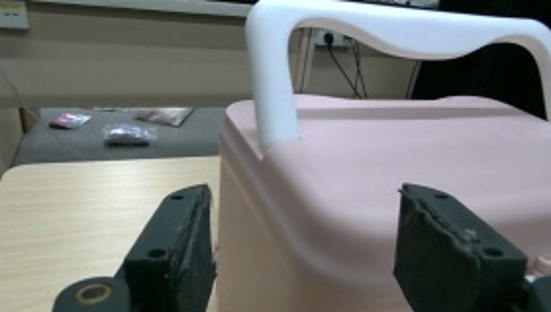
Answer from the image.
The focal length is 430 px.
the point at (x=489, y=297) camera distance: 6.9 cm.
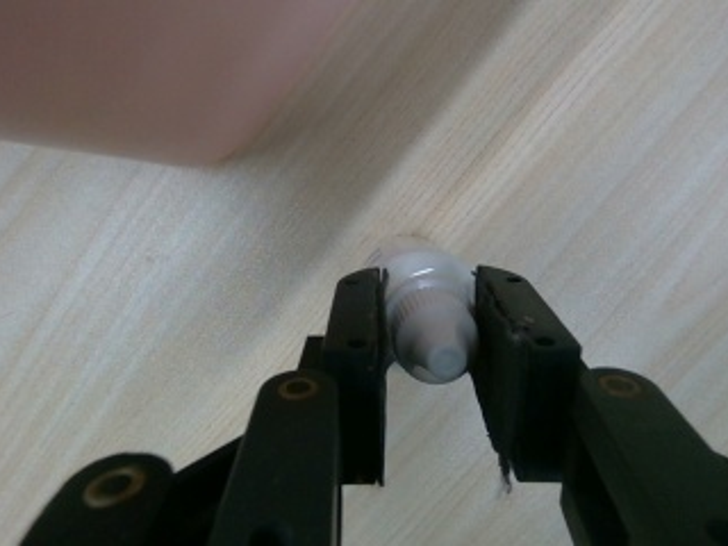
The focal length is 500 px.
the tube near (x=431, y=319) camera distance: 9.3 cm.
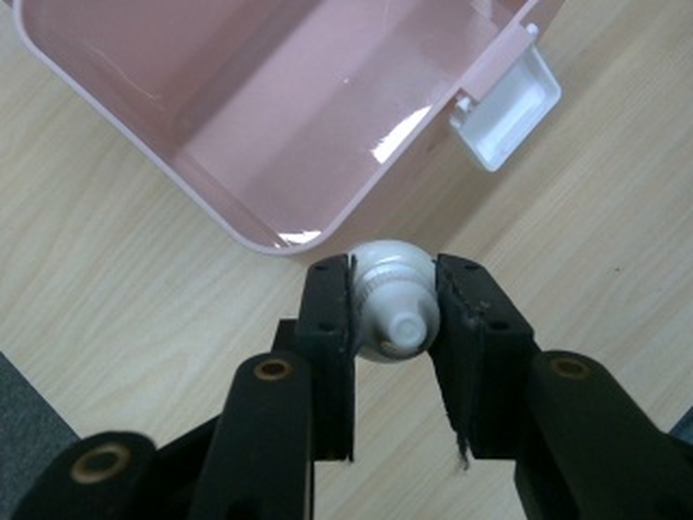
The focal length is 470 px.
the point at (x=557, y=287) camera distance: 28.0 cm.
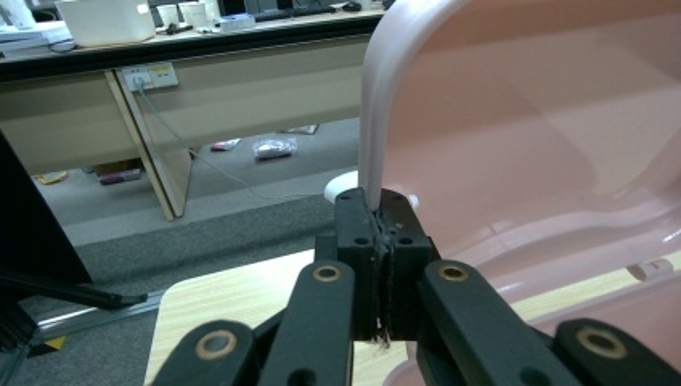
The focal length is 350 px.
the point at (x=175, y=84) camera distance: 129.6 cm.
